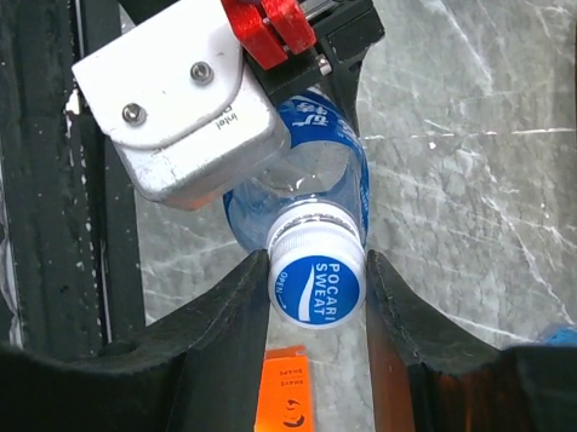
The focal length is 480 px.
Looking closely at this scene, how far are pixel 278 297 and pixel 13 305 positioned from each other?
349 mm

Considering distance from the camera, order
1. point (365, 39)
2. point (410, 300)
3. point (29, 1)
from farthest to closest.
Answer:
point (29, 1)
point (365, 39)
point (410, 300)

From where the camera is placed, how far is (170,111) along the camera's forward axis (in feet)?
0.40

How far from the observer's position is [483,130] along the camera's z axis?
1.345ft

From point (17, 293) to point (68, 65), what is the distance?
18.7 cm

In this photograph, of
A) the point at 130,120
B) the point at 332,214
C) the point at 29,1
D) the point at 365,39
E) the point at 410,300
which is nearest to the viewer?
the point at 410,300

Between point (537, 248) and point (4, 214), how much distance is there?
458 mm

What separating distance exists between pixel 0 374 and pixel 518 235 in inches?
17.75

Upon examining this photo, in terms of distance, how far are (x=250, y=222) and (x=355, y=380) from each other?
0.30 meters

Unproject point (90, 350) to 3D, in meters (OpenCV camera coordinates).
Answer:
(-0.164, 0.112, 0.415)

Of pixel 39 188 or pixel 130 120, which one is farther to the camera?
pixel 39 188

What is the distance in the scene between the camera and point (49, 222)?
1.314 feet

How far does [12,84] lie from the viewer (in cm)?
38.7

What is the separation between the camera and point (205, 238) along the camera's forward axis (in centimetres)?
40.9

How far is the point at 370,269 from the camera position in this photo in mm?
123

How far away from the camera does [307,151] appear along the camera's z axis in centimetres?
16.9

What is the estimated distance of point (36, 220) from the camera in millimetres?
400

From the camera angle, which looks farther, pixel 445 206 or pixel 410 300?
pixel 445 206

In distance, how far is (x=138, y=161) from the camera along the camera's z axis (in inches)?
4.97

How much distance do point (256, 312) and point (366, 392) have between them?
0.35 m

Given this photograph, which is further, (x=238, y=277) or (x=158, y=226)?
(x=158, y=226)

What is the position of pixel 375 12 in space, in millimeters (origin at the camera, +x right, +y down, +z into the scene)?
(31, -73, 166)

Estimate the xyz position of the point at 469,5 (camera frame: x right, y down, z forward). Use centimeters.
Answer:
(15.8, -18.4, 39.7)
